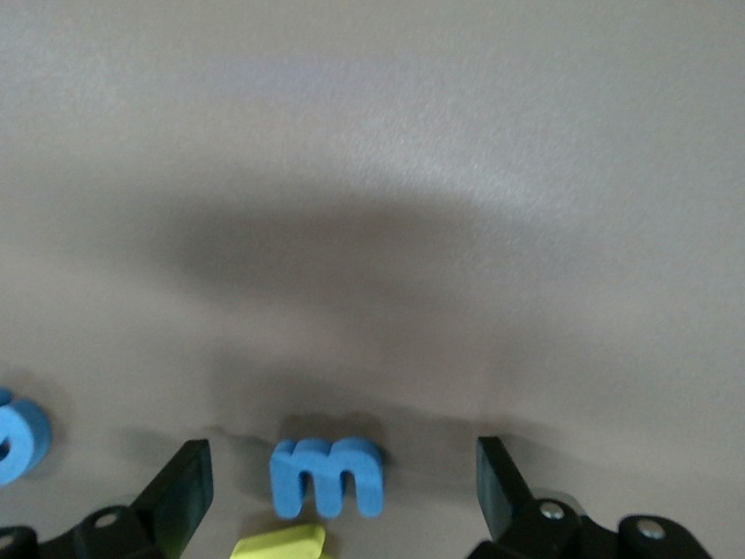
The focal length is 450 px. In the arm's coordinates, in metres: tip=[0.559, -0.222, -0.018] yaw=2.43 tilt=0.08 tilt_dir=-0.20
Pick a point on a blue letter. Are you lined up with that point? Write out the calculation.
Blue letter: at (327, 474)
Where the gripper would land: (345, 445)
Gap right in the image: about -0.003 m
Gap up in the image: about 0.001 m
Image right, in the arm's axes = (cos(yaw), sin(yaw)) = (cos(2.43), sin(2.43)) = (-0.757, 0.653)
Image up, in the arm's axes = (-sin(yaw), cos(yaw)) = (-0.653, -0.757)
Move = gap right * image right + gap up * image up = -0.003 * (-0.757, 0.653) + 0.001 * (-0.653, -0.757) = (0.002, -0.003) m
Target = tip + move = (0.559, -0.222) + (0.002, -0.003) = (0.561, -0.225) m
Distance to move = sqrt(0.002^2 + (-0.003)^2) = 0.004 m
Lined up (within 0.02 m)? 0.004 < 0.02, so yes
